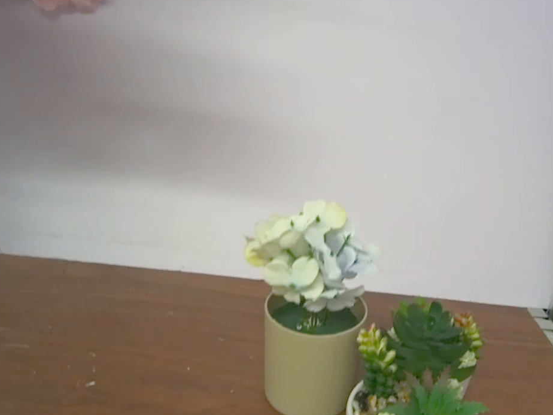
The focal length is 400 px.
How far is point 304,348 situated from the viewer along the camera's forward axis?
10.96 inches

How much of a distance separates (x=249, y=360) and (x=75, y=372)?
13.9 centimetres

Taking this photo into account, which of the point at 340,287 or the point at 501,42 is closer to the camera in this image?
the point at 340,287

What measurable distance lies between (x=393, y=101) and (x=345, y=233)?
0.866 ft

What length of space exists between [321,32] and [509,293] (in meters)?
0.41

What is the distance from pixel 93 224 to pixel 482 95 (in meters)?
0.52

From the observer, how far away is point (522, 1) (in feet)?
1.47

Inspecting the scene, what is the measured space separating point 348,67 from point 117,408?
403 millimetres

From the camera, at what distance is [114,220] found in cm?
58.0

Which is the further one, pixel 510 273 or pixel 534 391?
pixel 510 273

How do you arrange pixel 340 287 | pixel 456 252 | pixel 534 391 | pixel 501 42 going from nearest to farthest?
pixel 340 287 < pixel 534 391 < pixel 501 42 < pixel 456 252

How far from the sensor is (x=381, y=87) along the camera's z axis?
1.624ft

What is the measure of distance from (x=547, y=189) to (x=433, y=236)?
0.16m

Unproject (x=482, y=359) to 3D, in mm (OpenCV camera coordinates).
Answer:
(216, 147, 373)

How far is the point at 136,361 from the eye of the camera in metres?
0.37

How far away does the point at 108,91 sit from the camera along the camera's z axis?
542mm

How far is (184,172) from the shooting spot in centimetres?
55.3

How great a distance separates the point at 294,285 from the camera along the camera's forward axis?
0.899ft

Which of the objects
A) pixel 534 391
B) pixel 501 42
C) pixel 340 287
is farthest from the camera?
pixel 501 42

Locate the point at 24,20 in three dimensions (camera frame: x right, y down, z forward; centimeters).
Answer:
(-26.1, -18.1, 53.2)

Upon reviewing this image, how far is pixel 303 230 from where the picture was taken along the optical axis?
0.27 metres

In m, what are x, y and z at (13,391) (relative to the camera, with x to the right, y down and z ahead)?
(-0.196, 0.134, 0.341)

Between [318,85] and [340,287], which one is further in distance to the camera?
[318,85]
